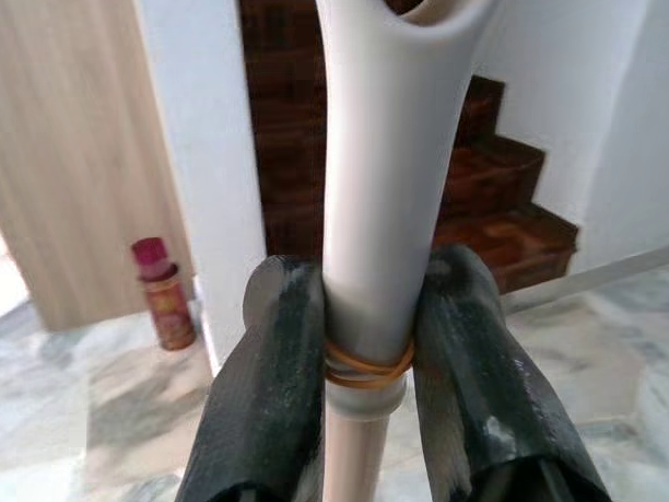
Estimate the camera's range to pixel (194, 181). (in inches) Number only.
32.1

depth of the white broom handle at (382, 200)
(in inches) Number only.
2.8

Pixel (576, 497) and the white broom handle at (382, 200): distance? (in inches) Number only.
2.5

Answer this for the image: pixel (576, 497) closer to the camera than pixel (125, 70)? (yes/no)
Yes.

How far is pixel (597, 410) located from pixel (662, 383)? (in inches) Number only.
8.4

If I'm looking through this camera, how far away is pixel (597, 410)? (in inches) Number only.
39.8

